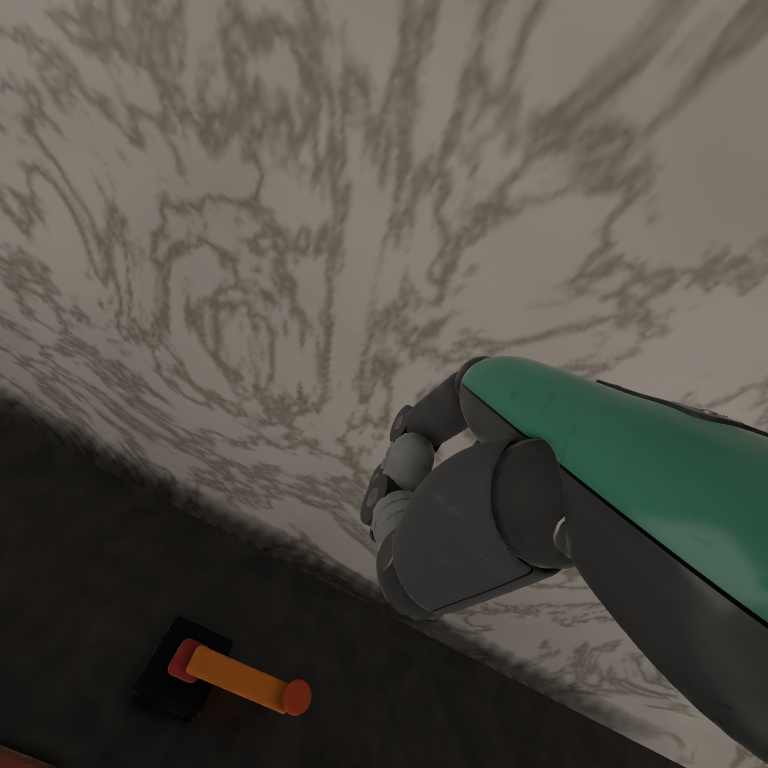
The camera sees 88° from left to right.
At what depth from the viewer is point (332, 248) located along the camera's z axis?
422 millimetres

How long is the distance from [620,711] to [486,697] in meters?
0.417

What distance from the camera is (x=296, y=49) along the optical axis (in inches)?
12.98

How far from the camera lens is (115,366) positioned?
1.990 ft

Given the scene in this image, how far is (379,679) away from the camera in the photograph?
26.36 inches

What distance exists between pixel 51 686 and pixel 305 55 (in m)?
0.745

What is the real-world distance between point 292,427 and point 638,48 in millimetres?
543

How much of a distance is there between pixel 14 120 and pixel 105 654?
0.646 meters

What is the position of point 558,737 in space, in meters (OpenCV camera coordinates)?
(0.333, 0.675, 0.757)

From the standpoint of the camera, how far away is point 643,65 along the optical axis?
0.951 feet

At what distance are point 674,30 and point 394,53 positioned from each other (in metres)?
0.199

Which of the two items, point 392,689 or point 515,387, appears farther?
point 392,689

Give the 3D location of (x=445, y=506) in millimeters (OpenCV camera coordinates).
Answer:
(16, 31, 102)

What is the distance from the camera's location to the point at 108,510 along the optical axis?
0.635m

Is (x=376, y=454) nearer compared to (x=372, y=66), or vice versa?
(x=372, y=66)

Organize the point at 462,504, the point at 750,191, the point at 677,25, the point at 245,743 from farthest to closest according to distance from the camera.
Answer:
the point at 245,743, the point at 750,191, the point at 677,25, the point at 462,504

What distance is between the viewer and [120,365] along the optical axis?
603 mm

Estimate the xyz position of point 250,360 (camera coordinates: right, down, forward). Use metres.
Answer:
(-0.181, -0.032, 0.539)

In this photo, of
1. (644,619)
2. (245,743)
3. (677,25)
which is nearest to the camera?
(644,619)

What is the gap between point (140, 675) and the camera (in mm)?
488

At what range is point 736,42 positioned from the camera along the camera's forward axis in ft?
0.896

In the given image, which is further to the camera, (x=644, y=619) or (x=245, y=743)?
(x=245, y=743)

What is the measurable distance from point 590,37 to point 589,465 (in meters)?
0.356
